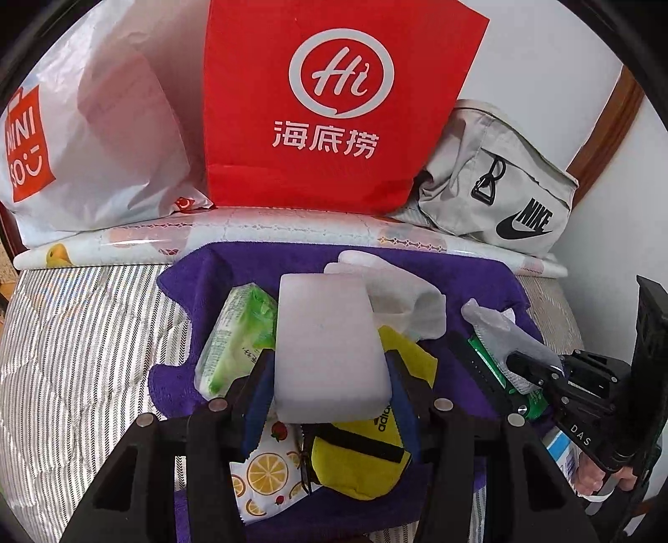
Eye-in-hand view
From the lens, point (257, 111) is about 17.1 cm away.
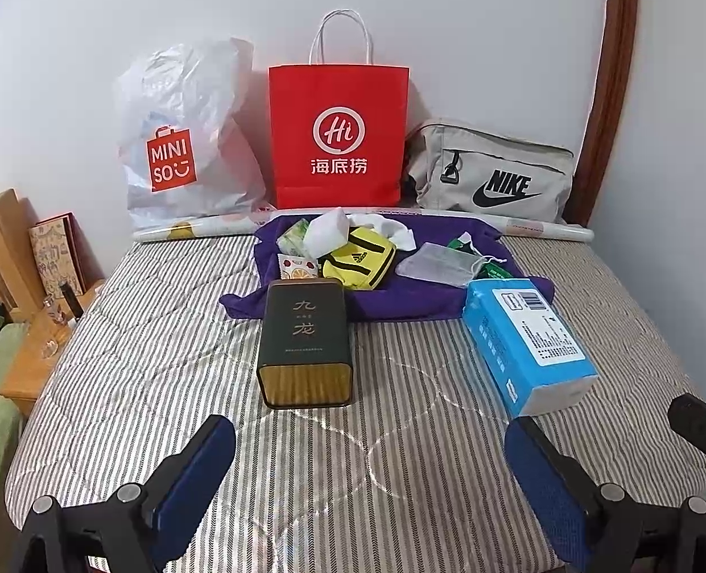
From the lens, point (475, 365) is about 35.6 cm away.
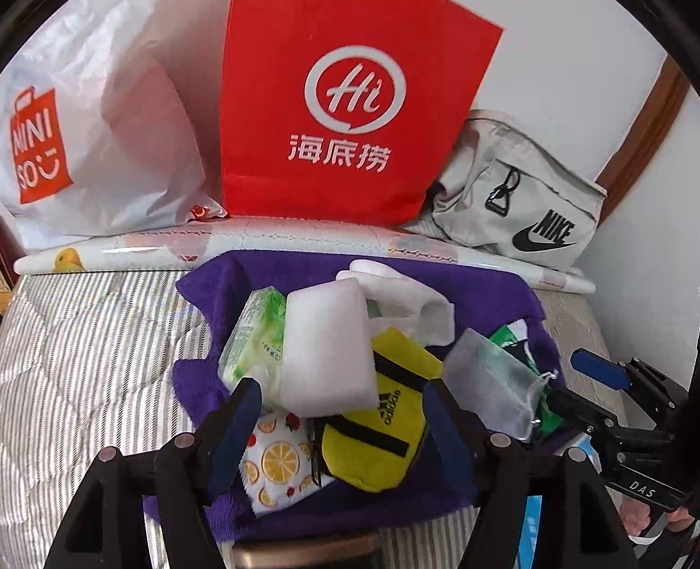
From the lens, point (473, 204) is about 31.6 cm away.
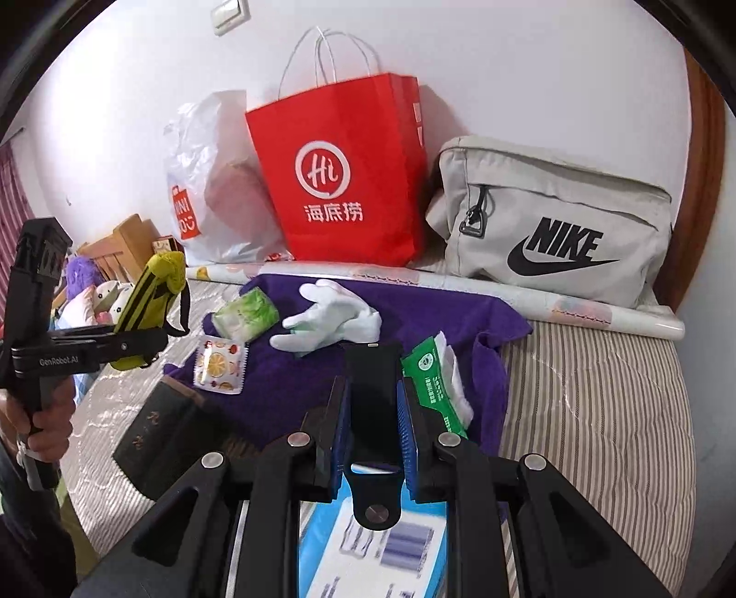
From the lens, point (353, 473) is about 10.0 cm away.
